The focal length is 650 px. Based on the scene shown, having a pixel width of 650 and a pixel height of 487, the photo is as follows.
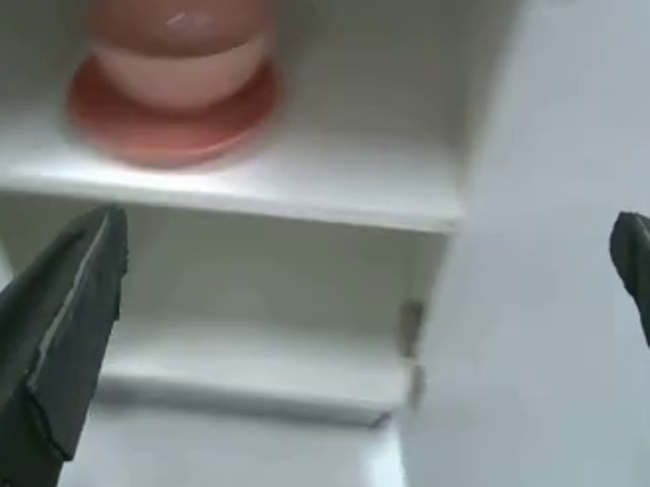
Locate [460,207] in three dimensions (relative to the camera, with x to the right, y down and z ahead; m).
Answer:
(0.098, -0.026, 0.478)

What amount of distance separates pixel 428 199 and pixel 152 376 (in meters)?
0.38

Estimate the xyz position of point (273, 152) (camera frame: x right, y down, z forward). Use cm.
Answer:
(-4.1, -7.1, 50.6)

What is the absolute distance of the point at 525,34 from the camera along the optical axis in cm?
34.3

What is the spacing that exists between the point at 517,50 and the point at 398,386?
427mm

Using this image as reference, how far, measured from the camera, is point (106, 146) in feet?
1.59

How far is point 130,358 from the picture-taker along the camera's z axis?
0.71 metres

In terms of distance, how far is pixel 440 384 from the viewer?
1.787 ft

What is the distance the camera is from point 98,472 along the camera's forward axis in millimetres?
759

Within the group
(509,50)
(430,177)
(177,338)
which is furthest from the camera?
(177,338)

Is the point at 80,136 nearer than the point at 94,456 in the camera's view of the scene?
Yes

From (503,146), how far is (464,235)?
0.10 metres

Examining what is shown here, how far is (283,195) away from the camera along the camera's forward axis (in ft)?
1.58

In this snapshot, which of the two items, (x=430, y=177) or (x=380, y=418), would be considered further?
(x=380, y=418)

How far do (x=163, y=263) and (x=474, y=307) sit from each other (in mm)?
443

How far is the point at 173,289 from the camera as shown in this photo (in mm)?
761

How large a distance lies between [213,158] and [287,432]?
16.88 inches

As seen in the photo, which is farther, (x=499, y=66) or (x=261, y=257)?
(x=261, y=257)

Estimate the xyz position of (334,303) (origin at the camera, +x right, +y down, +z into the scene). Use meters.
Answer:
(0.010, 0.069, 0.758)

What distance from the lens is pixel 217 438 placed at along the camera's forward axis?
79.3 cm

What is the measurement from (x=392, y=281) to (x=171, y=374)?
274mm

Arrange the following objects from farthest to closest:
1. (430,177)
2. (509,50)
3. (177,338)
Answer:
1. (177,338)
2. (430,177)
3. (509,50)

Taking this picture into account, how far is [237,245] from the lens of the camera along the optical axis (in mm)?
802
